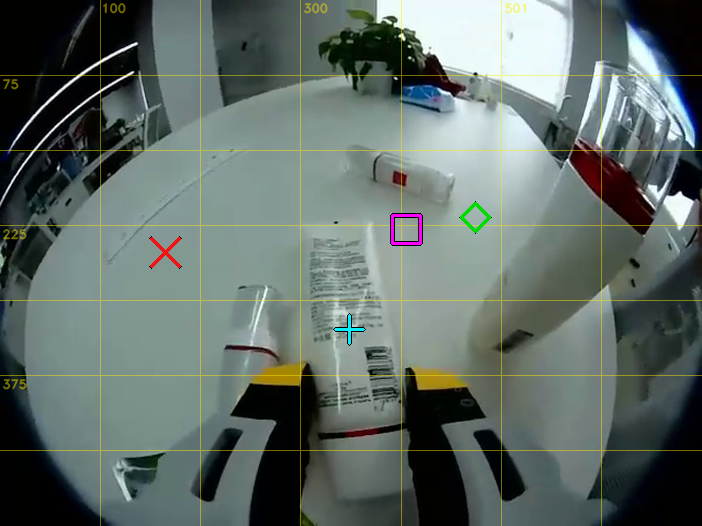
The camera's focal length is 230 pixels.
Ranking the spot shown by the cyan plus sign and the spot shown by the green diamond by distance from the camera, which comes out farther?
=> The spot shown by the green diamond.
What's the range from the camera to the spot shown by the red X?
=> 18.1 centimeters.
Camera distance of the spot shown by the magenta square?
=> 19.9 centimeters.
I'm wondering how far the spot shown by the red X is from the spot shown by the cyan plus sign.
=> 21.0 centimeters.
